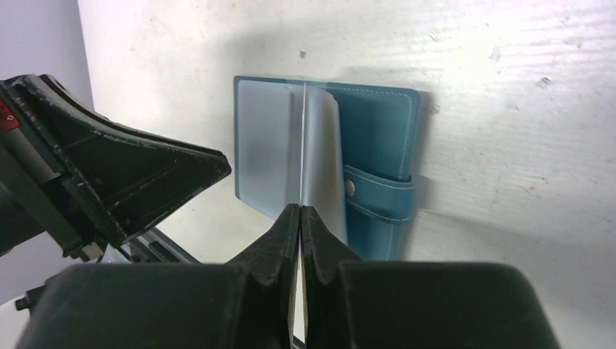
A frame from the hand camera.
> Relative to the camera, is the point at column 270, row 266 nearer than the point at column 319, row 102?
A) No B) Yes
B
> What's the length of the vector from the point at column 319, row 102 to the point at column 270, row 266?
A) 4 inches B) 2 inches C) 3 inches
A
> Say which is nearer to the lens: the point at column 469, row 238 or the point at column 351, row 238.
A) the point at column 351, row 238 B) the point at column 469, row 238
B
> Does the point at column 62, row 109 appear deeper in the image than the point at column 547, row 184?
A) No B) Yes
B
